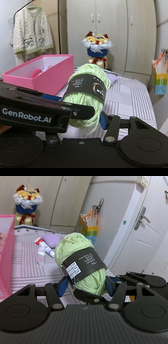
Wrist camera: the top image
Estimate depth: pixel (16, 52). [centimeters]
Roughly 82.9 cm.
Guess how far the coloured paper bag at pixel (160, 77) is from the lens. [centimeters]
54.2 cm from the camera.
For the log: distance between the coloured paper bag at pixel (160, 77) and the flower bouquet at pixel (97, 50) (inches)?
~21.9 in
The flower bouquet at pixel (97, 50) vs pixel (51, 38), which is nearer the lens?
It looks like the flower bouquet at pixel (97, 50) is nearer.
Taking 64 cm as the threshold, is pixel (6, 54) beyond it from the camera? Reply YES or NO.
YES
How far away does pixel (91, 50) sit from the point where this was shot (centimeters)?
Pixel (91, 50) sits about 80.4 cm away.
